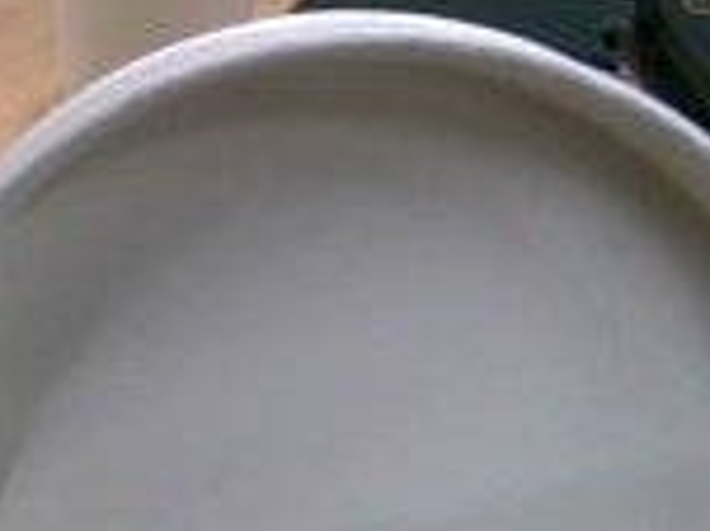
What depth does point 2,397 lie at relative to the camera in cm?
7.0

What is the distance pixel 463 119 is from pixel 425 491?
27 millimetres

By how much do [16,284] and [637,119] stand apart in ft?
0.14

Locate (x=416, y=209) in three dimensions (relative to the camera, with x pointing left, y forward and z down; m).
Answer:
(-0.004, 0.074, -0.004)

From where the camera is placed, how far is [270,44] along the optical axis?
0.07 meters

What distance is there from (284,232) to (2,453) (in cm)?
2.6

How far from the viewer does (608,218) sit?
7.5 centimetres

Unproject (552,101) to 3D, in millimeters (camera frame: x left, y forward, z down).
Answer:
(-13, 71, -11)

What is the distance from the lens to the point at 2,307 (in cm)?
6.8

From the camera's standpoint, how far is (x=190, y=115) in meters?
0.07

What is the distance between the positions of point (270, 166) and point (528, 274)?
2.0 cm

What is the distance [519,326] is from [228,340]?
0.02 m

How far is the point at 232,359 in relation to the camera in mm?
73

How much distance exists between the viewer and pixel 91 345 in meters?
0.07

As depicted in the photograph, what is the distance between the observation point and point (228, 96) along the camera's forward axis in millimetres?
67

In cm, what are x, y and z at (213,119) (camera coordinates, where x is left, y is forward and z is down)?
(1.0, 6.8, -1.0)

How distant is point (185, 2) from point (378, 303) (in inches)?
10.99

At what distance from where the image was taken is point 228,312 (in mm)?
73
